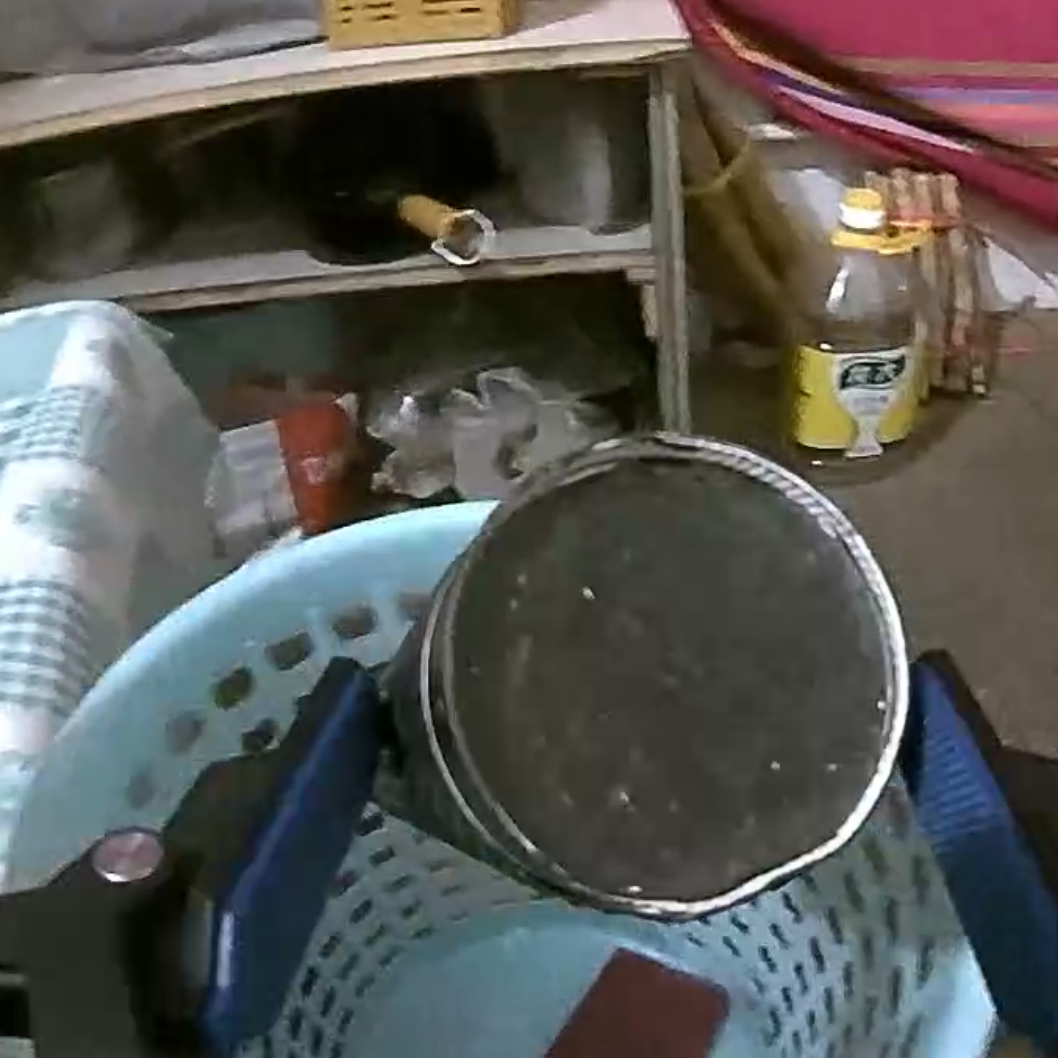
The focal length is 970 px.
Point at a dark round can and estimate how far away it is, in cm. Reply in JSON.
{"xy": [663, 683], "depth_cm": 10.3}
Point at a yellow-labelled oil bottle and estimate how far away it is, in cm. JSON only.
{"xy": [857, 355], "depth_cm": 101.7}
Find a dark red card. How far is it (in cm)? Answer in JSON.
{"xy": [630, 1052], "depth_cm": 35.2}
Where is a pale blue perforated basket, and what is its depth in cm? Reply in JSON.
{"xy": [113, 763], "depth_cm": 22.9}
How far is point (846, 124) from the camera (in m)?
1.14
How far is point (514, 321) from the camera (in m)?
1.05
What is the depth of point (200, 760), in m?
0.26
